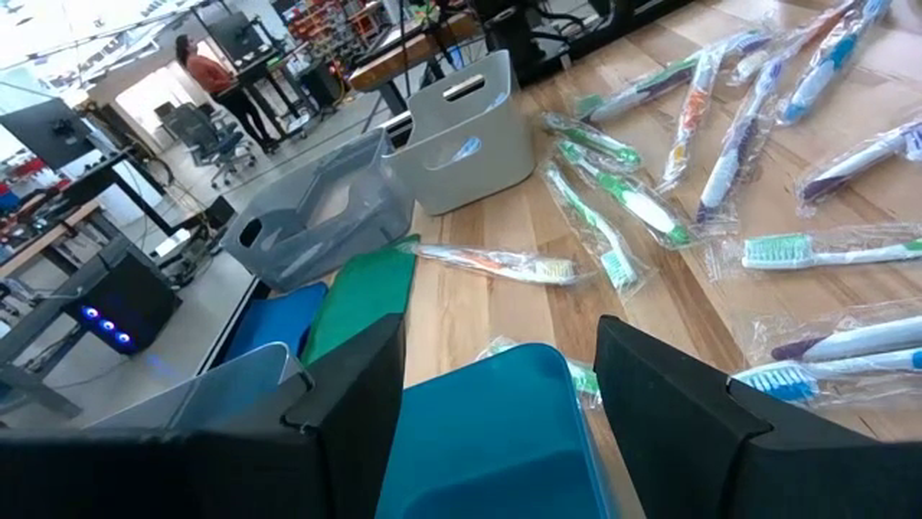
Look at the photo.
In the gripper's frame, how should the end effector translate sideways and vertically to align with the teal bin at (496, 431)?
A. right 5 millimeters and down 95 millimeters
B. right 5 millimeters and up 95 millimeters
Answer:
A
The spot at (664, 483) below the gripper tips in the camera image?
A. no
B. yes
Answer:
B
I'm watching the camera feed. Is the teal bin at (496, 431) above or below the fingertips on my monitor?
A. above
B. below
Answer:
B
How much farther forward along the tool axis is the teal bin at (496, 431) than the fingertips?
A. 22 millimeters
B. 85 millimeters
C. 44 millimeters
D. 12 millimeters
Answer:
B
